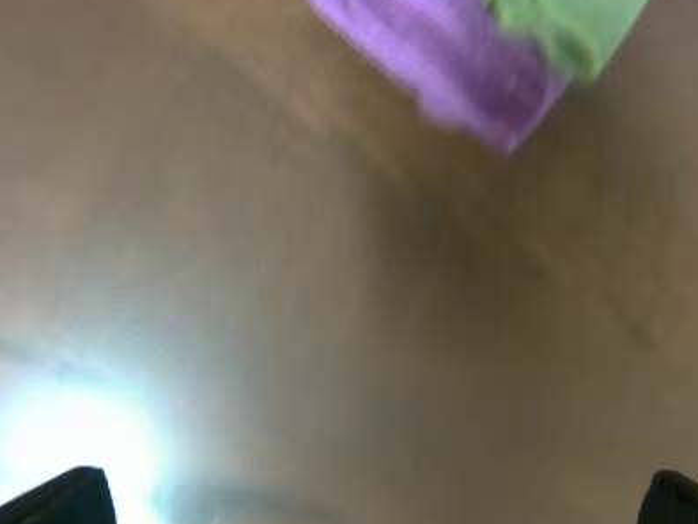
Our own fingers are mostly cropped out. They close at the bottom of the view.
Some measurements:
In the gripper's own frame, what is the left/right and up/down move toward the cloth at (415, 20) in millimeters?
right 22, up 69
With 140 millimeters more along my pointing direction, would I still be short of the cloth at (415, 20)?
Yes
